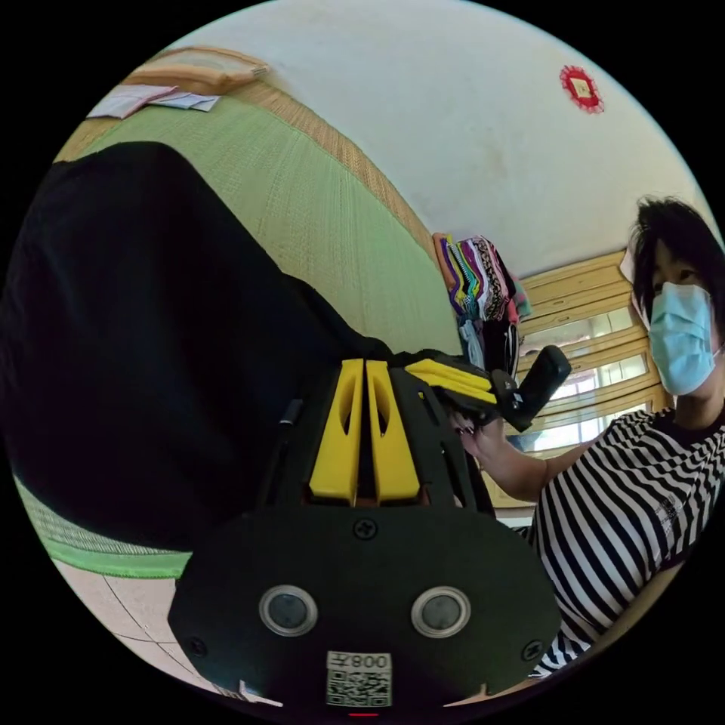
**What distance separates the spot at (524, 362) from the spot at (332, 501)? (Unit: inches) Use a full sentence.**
The spot at (524, 362) and the spot at (332, 501) sit about 79.7 inches from each other.

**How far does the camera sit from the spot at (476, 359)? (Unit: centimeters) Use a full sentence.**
In this image, the depth of the spot at (476, 359) is roughly 96.1 centimeters.

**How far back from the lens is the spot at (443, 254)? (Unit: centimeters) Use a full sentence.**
The camera is separated from the spot at (443, 254) by 103.5 centimeters.

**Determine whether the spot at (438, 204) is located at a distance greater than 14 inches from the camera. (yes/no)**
yes

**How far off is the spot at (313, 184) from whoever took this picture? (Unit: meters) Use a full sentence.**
In this image, the depth of the spot at (313, 184) is roughly 0.327 meters.

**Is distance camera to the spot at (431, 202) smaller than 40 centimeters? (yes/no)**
no

